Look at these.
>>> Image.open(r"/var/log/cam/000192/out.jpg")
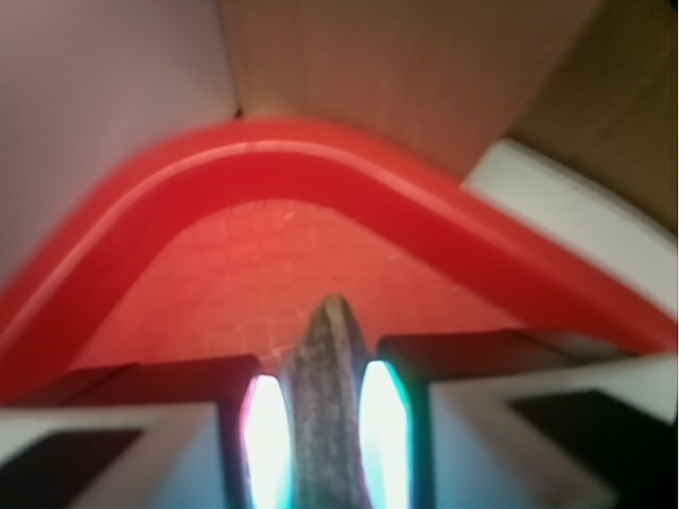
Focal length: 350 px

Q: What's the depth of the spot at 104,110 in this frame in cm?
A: 8.1 centimeters
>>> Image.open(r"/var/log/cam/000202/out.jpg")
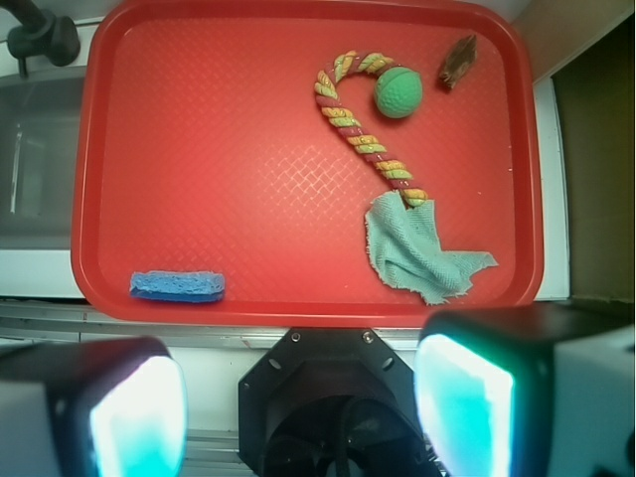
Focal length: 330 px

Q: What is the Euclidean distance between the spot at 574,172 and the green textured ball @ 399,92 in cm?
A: 19.1 centimeters
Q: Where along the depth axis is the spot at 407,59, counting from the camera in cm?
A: 30.5 centimeters
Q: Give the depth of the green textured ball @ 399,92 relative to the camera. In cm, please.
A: 26.6 centimeters
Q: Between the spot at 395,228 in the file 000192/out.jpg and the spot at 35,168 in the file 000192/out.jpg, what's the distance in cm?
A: 9.0 centimeters
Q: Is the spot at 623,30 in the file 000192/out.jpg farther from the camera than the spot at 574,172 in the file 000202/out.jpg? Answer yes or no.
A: no
